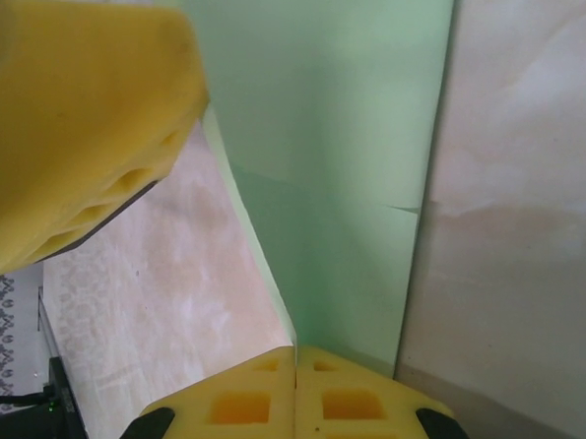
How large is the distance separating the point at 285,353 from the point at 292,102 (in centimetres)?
5.6

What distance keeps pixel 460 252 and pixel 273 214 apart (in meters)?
0.043

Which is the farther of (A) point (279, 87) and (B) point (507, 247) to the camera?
(A) point (279, 87)

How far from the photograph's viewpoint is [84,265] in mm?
327

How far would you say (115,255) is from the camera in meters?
0.250

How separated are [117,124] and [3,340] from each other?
0.696 metres

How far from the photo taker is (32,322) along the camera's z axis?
60.3 cm

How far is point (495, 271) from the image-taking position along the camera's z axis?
0.212 feet

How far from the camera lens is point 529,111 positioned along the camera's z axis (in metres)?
0.061

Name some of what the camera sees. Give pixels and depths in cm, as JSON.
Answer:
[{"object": "creased green paper", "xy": [325, 128], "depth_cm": 8.9}]

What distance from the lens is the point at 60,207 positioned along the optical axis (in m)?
0.065

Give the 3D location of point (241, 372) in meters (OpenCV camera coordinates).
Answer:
(-0.010, 0.030, 0.076)

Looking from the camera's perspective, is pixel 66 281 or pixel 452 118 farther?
pixel 66 281

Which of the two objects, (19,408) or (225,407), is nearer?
(225,407)

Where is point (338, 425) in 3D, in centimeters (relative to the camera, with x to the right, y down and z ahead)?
(0.7, 3.2, 5.9)

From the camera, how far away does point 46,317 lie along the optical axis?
52.5 cm

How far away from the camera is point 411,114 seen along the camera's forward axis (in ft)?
0.253
